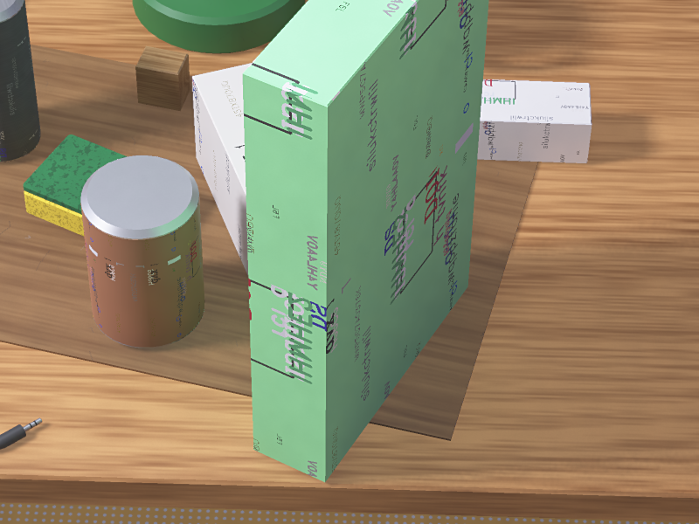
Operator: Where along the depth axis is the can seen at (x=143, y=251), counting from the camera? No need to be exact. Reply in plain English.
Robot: About 1.4 meters from the camera.
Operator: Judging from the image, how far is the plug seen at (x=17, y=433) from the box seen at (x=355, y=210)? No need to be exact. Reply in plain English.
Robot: roughly 0.3 meters
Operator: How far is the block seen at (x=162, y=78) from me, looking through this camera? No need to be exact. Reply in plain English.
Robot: Looks like 1.6 meters.
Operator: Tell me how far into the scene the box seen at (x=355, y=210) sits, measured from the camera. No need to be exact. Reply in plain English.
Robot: Maybe 1.3 meters.
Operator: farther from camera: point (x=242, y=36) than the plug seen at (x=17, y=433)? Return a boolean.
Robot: True
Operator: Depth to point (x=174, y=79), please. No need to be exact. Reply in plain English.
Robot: It's about 1.6 meters away.
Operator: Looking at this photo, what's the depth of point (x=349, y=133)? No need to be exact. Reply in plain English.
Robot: I'd say 1.2 meters.
